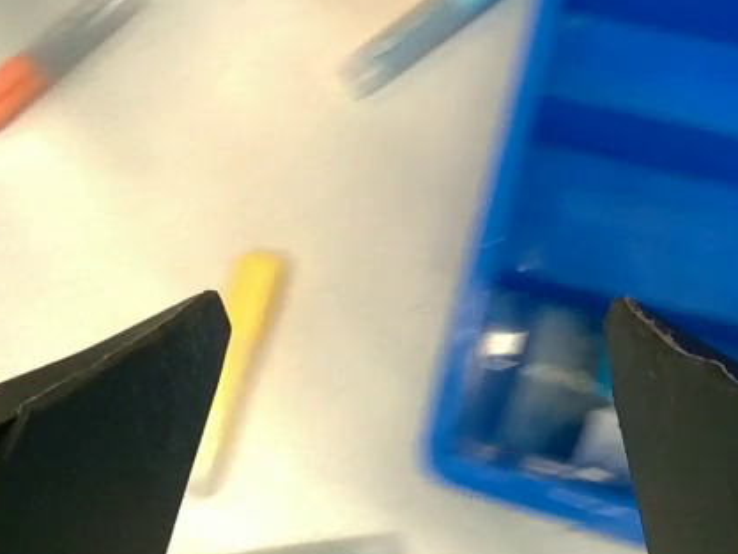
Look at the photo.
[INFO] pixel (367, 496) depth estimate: 34 cm
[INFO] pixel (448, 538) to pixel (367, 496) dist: 4 cm
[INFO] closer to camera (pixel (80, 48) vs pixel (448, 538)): Pixel (448, 538)
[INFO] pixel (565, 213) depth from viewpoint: 35 cm
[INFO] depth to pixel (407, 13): 38 cm
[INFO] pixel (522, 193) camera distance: 35 cm
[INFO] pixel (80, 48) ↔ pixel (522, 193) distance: 26 cm
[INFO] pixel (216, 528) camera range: 35 cm
